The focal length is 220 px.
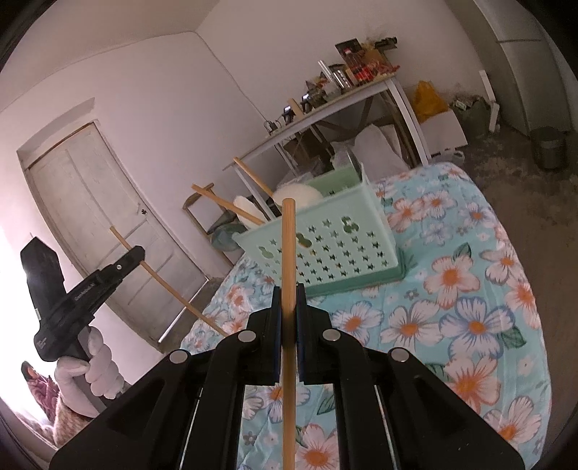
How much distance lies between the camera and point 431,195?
0.31m

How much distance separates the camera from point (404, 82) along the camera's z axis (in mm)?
1403

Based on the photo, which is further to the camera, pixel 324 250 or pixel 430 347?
pixel 324 250

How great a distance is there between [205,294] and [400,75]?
8.602ft

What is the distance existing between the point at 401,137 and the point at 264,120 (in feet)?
5.78

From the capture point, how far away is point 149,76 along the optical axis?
150.4 cm

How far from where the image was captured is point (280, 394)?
20.3 cm

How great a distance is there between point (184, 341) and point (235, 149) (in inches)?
84.30

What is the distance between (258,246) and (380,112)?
2017mm

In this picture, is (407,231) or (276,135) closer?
(407,231)

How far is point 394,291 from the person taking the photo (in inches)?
9.34

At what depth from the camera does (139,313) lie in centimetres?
150.8

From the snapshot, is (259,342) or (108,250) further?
(108,250)

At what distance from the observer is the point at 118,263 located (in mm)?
194

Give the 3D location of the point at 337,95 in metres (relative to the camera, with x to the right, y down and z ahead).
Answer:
(0.292, -0.818, 1.063)

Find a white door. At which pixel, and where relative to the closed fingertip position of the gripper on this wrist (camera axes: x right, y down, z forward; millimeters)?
[98,224], offset (-1536, -152, 1199)

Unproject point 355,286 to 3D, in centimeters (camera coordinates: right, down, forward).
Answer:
(9.1, 6.3, 27.9)

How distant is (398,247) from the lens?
28.0 cm
